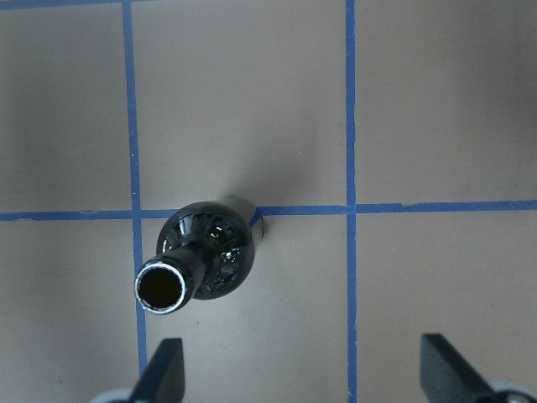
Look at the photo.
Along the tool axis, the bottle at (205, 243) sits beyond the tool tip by 10.1 centimetres.
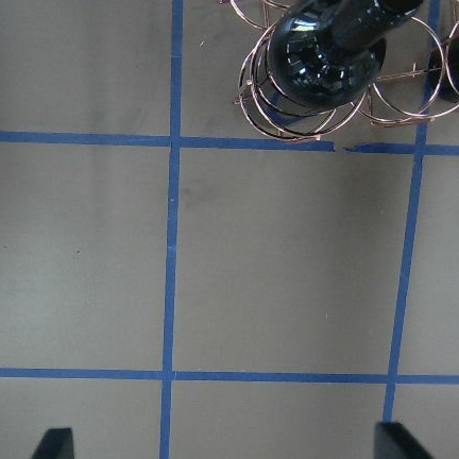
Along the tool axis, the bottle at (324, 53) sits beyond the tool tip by 13.9 centimetres.
